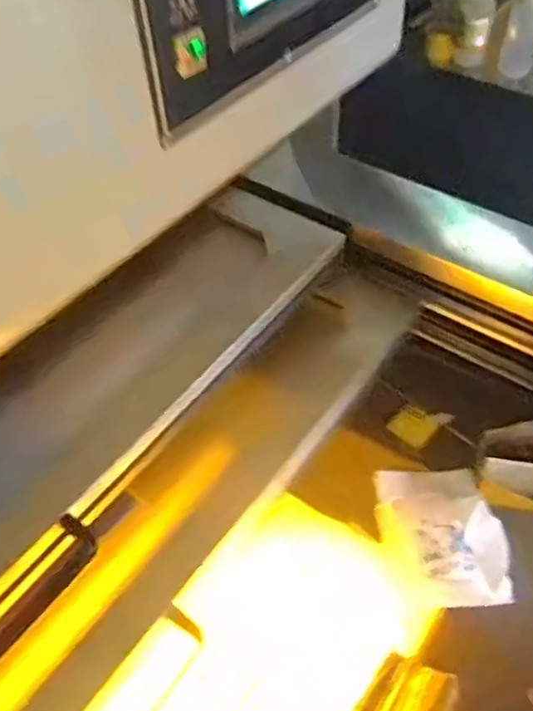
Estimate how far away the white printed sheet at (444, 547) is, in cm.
92.7
